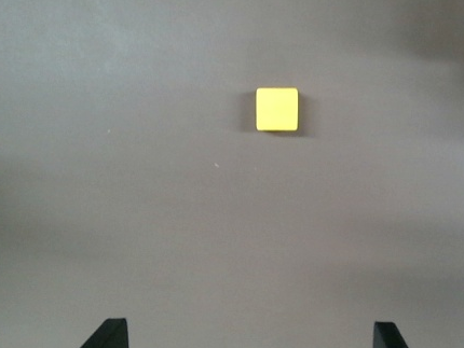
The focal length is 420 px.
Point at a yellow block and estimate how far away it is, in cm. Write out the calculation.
Pixel: (275, 102)
Opposite edges: (277, 87), (277, 130)
Apparent size = 130 - 87 = 43 px
True size ≈ 5.2 cm
Distance = focal length · true size / apparent size = 420 · 5.2 / 43 = 50.8 cm
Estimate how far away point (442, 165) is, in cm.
56.0
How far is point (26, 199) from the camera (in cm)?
56.9
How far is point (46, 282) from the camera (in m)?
0.587
